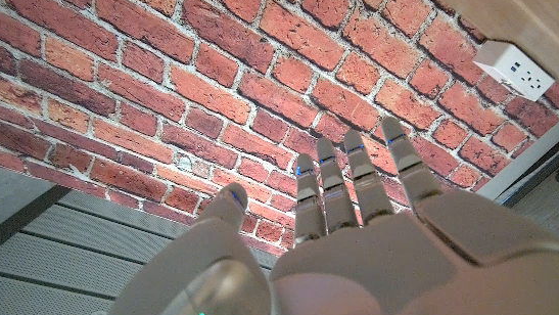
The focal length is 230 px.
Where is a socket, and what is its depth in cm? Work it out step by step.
Location: (502, 59)
Endpoints: (483, 45), (543, 93)
Size in pixels = sqrt((543 - 483)**2 + (93 - 45)**2) = 77 px
Real size ~ 15.0 cm
Depth = focal length * real size / size in pixels = 230 * 15.0 / 77 = 44.8 cm
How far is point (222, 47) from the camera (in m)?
0.480
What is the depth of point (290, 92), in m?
0.535
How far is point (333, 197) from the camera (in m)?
0.129
